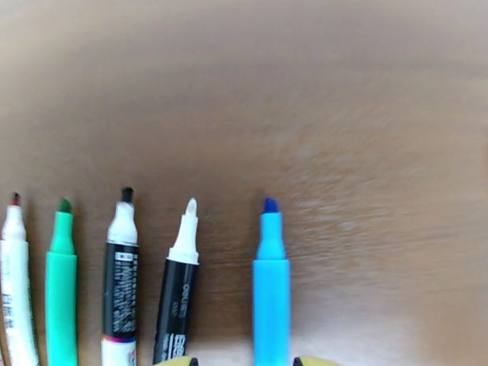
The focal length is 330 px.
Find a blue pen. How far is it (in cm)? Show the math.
Position in the image: (272, 270)
Edges: (253, 314), (290, 314)
Span in the image = 290 - 253 = 37 px
Actual span ≈ 1.5 cm
Depth = focal length × actual span / span in the image = 330 × 1.5 / 37 = 13.4 cm
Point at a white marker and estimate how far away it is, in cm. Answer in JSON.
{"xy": [13, 245], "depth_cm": 13.2}
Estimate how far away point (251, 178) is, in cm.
15.1
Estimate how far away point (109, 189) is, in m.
0.149
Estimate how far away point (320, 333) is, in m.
0.142
